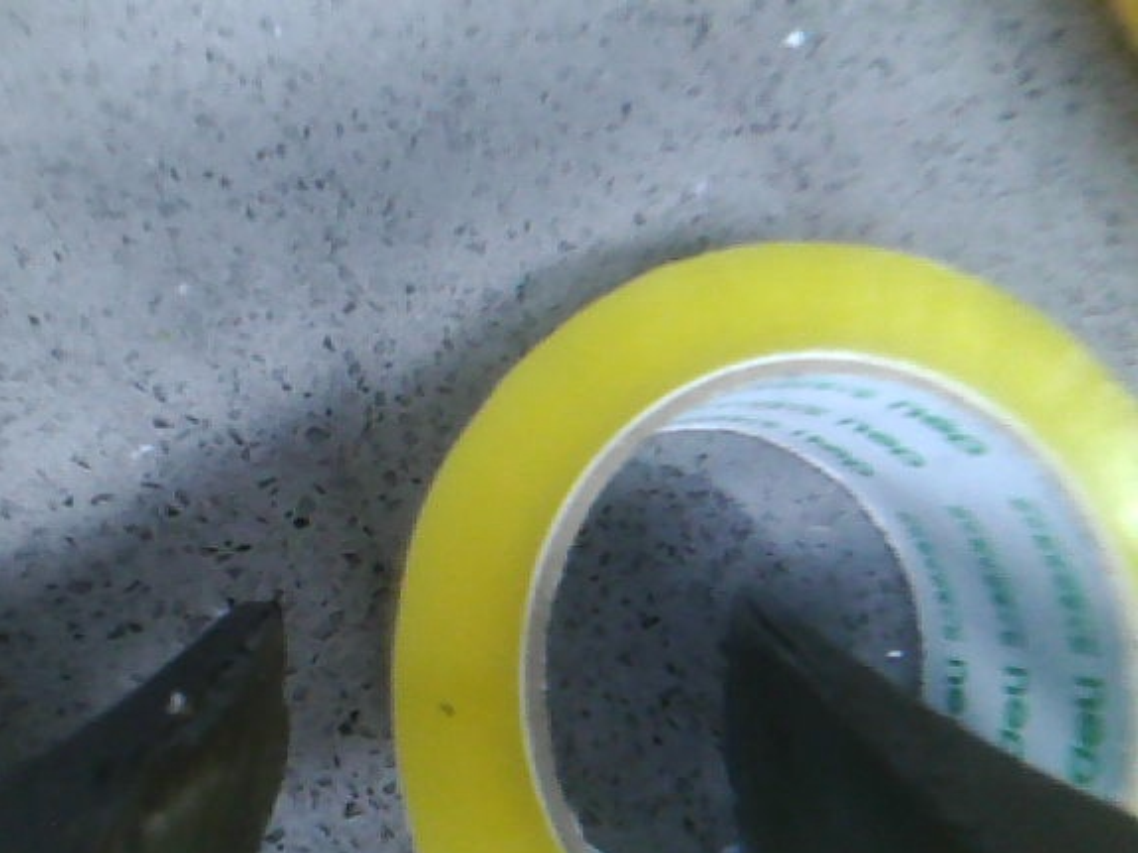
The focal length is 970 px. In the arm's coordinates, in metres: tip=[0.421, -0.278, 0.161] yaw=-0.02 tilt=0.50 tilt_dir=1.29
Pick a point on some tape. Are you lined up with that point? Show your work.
Tape: at (972, 427)
Spot straight below the gripper: (501, 714)
Error right in the image: about 0.061 m
Error up in the image: about 0.038 m
Image right, in the arm's axes = (cos(yaw), sin(yaw)) = (cos(-0.02), sin(-0.02)) = (1.000, -0.020)
Image up, in the arm's axes = (-sin(yaw), cos(yaw)) = (0.020, 1.000)
Move = error right * image right + error up * image up = 0.061 * (1.000, -0.020) + 0.038 * (0.020, 1.000) = (0.062, 0.037) m
Target = tip + move = (0.421, -0.278) + (0.062, 0.037) = (0.483, -0.241) m
Length of the move = sqrt(0.062^2 + 0.037^2) = 0.072 m
Lined up (within 0.02 m)? 0.072 >= 0.02, so no
